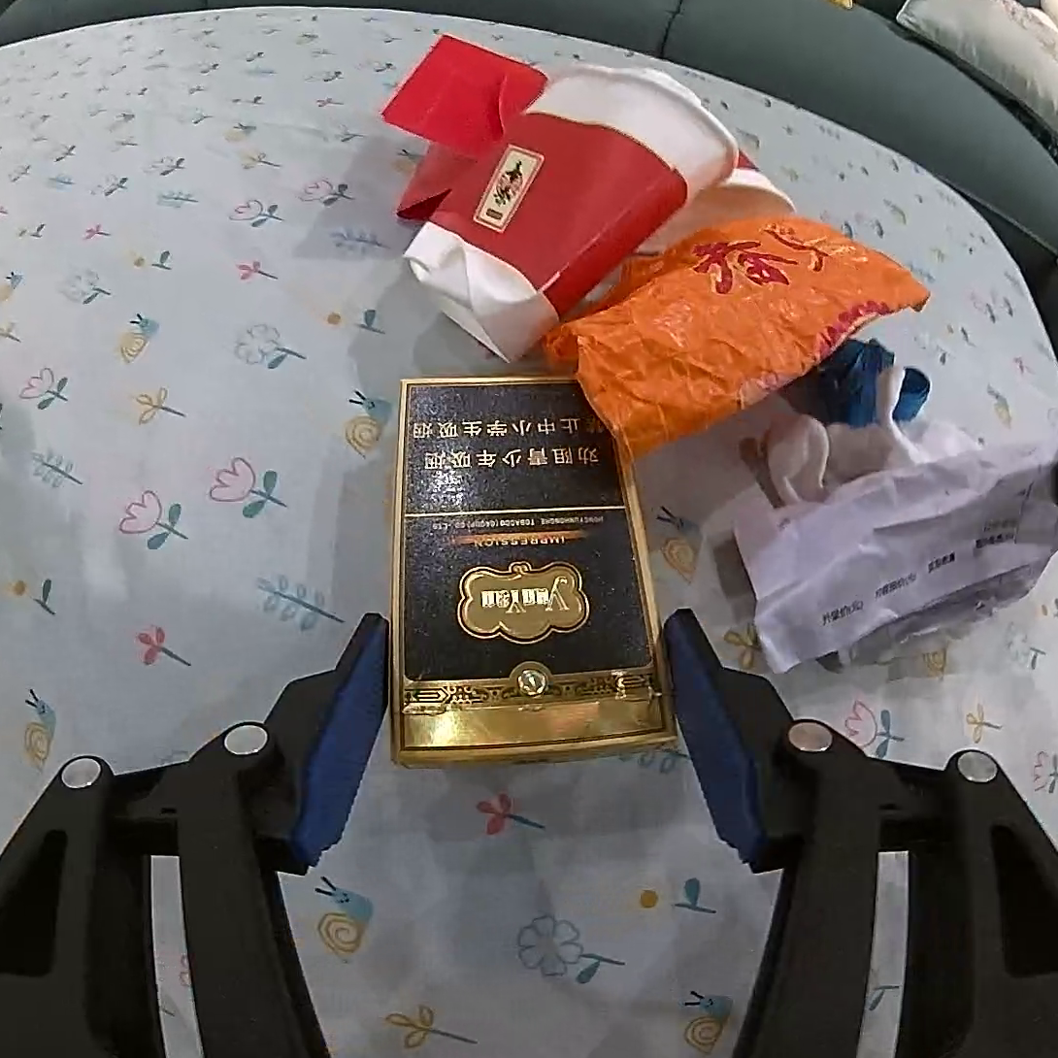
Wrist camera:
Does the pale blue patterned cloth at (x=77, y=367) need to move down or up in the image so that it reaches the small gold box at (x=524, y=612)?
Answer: Down
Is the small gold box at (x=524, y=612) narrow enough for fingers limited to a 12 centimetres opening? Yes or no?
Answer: Yes
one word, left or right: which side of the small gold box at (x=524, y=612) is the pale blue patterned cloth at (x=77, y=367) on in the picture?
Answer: Left
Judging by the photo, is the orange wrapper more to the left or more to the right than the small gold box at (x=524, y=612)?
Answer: Right
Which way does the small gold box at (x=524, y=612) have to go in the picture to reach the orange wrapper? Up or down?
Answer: Up
